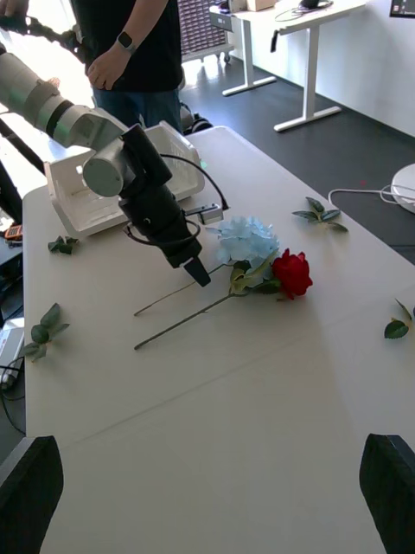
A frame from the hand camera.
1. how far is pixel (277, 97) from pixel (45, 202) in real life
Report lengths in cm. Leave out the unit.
295.1
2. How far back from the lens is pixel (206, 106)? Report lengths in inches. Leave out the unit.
133.7
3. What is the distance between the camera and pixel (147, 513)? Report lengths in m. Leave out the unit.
0.425
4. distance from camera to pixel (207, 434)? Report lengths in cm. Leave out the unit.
48.0
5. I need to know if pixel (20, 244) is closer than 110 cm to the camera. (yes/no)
no
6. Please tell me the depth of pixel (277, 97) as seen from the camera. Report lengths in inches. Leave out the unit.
128.3
